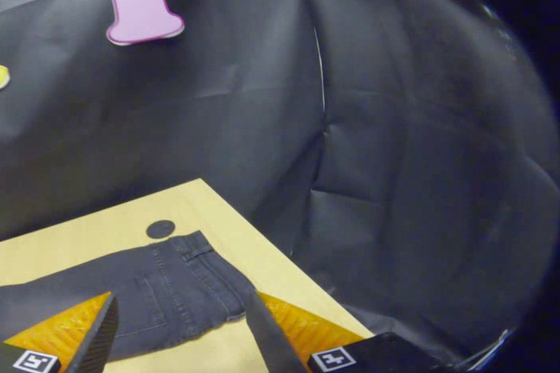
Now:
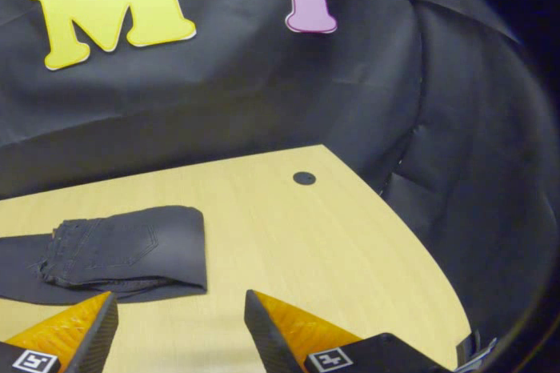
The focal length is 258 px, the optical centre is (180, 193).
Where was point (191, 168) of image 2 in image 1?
[39, 232]
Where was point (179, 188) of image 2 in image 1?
[23, 258]
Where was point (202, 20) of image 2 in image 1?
[16, 61]
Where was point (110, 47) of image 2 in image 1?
out of view
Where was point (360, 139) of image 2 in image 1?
[249, 161]
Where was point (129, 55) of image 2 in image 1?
out of view
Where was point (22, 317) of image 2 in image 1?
out of view
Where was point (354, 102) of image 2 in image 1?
[232, 117]
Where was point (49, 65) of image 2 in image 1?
out of view
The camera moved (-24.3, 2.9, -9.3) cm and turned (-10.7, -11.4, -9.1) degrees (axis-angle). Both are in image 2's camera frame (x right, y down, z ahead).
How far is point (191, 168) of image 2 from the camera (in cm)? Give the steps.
In image 1: (39, 232)
Lens distortion: too large to triangulate
Depth by eye ≈ 66.8 cm
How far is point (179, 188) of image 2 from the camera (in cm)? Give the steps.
In image 1: (23, 258)
Lens distortion: too large to triangulate
Depth by eye ≈ 60.2 cm
